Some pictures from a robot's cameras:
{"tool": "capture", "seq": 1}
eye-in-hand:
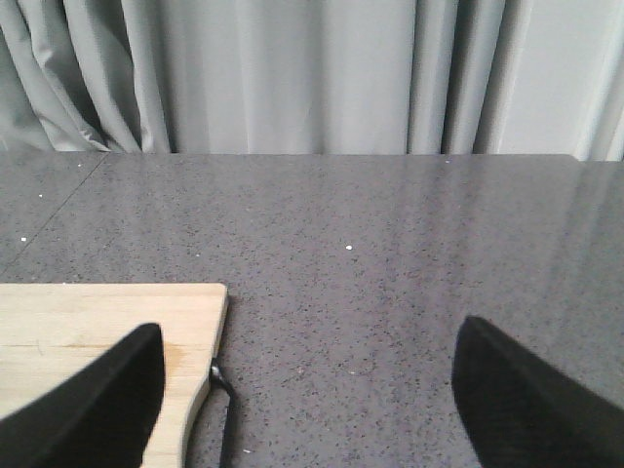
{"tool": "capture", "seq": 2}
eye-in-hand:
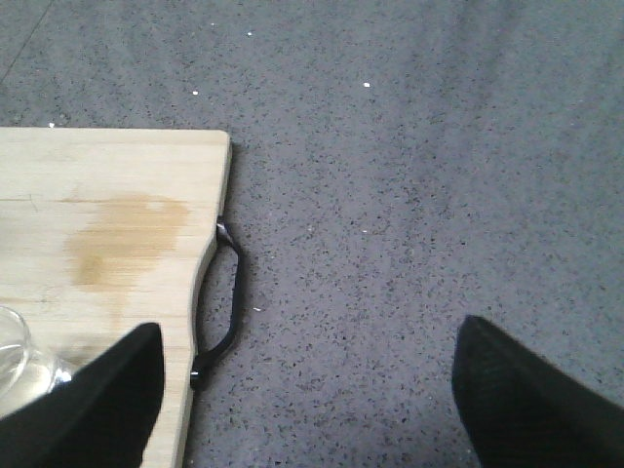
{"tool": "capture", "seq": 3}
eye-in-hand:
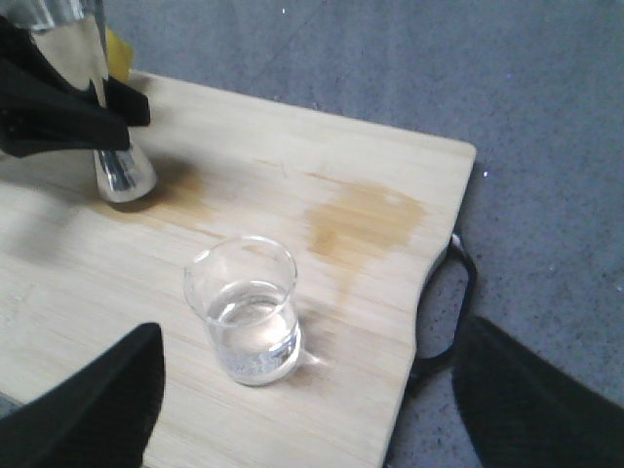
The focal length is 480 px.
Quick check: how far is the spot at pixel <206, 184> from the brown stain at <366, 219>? 11.7 cm
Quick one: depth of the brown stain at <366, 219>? 31.0 cm
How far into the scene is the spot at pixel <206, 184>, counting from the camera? 33.9 cm
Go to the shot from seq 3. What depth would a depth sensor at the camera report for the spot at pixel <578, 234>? 31.8 cm
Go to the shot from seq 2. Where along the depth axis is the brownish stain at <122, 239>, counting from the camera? 30.9 cm
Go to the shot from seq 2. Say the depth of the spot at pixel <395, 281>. 31.3 cm
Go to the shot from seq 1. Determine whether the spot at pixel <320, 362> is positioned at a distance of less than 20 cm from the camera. no
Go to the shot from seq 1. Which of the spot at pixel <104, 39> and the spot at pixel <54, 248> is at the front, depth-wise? the spot at pixel <54, 248>
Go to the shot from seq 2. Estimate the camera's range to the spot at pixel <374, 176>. 36.7 cm
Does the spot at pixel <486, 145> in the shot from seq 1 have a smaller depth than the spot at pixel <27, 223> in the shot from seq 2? no
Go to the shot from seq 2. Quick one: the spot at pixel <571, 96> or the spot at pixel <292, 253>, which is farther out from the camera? the spot at pixel <571, 96>
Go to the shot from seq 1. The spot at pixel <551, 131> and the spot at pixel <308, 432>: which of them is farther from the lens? the spot at pixel <551, 131>
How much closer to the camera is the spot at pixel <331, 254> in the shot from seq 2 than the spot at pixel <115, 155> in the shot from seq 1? 36.3 cm
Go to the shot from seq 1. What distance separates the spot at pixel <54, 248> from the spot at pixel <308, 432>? 33.4 cm
